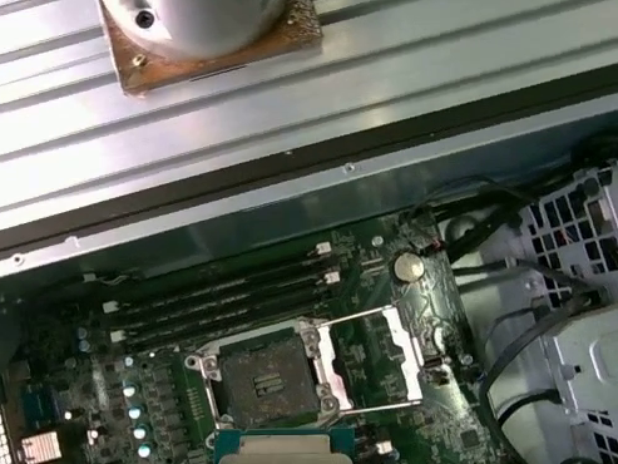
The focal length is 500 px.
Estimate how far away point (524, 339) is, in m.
0.278
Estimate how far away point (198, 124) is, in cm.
37.4
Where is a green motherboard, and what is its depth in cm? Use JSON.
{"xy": [122, 379], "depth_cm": 34.1}
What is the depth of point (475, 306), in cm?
35.5
